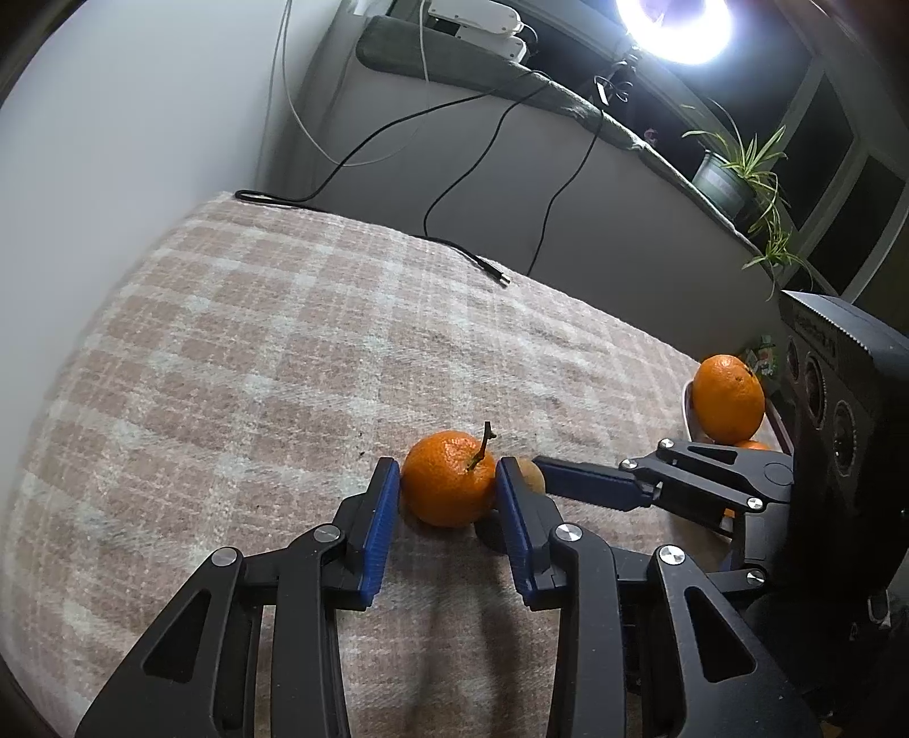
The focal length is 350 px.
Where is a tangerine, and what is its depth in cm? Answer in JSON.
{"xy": [449, 486], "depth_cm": 11.5}
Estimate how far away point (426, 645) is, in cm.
9.5
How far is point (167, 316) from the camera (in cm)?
13.1
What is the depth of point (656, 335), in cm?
71.6
